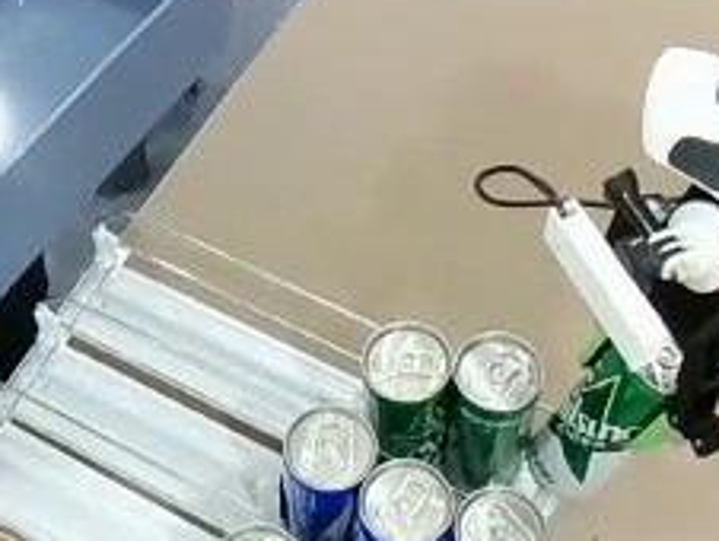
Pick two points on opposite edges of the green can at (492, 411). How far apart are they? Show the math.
Real size ≈ 4.5 cm
Edge pixels: (453, 407), (532, 415)
Size in the image = √((532 − 453)² + (415 − 407)²) = 79 px
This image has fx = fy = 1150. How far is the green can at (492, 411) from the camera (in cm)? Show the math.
Distance = focal length × real size / size in the image = 1150 × 4.5 / 79 = 65.5 cm
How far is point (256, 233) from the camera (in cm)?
84.6
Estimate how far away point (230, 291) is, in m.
0.83
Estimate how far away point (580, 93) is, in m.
0.89
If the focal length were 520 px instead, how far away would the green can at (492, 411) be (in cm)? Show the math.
Distance = focal length × real size / size in the image = 520 × 4.5 / 79 = 29.6 cm
